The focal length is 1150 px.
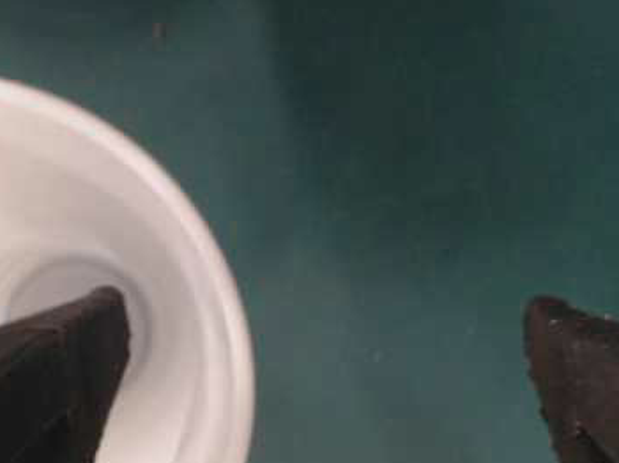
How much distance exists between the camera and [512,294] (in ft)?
0.718

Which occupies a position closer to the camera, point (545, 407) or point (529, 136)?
point (545, 407)

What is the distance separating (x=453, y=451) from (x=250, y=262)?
0.176ft

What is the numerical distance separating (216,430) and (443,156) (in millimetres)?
85

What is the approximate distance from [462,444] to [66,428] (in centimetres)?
10.6

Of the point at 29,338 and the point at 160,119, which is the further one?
the point at 160,119

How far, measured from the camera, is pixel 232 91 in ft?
0.723

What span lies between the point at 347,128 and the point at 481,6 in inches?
1.35

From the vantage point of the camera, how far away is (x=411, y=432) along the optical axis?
22.0cm

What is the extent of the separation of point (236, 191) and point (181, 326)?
0.030 m

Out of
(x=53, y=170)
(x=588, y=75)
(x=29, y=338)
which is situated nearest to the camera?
(x=29, y=338)

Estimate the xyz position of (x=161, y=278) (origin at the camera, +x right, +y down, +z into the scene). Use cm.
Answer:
(-2.6, 0.8, 20.7)

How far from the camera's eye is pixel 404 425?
0.220 metres

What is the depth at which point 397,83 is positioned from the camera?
21.9cm

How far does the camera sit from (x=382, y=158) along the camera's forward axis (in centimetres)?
22.0

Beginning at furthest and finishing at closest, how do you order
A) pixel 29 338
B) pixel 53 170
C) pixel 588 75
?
pixel 588 75
pixel 53 170
pixel 29 338

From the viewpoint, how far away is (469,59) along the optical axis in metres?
0.219

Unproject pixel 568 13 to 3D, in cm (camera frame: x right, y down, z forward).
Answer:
(4.9, -4.1, 21.8)

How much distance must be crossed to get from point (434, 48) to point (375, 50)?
0.036 ft

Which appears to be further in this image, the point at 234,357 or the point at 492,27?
the point at 492,27

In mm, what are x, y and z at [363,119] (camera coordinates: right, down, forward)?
(10, -21, 220)

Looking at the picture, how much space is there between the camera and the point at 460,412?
0.720 ft

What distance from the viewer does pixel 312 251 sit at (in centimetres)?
22.0
